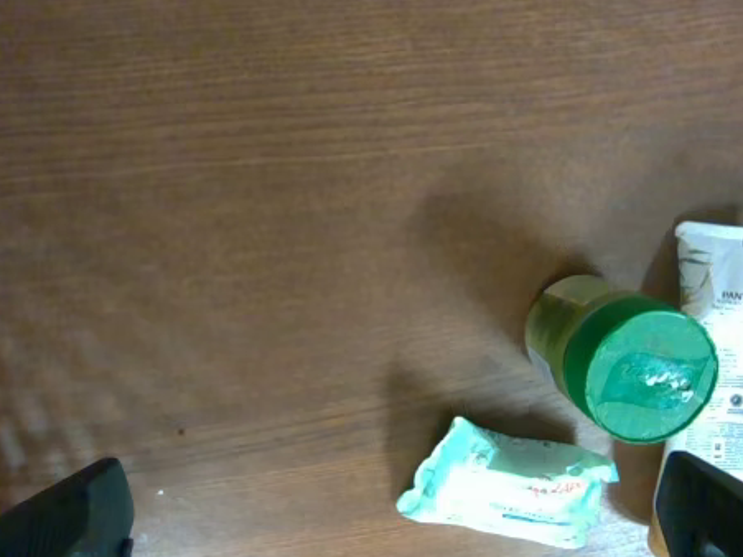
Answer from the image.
If the photo were a map with north at the top, would the green-lidded jar be north of the green packet at x=501, y=485?
1. no
2. yes
2.
If pixel rows were numbered from the bottom of the photo upward, which of the green-lidded jar or the green packet at x=501, y=485 would sit on a higher-numbered row?
1. the green-lidded jar
2. the green packet
1.
Quick one, camera's view: which side of the green packet at x=501, y=485 is closer to the gripper, left or right?
1. right
2. left
2.
If the gripper pulled the green-lidded jar sideways toward itself, which way would the green-lidded jar slide, right or left, from the camera's view?
1. left
2. right
1.
From the camera's view, is it untrue that the green packet at x=501, y=485 is not to the left of the green-lidded jar?
1. yes
2. no
1.
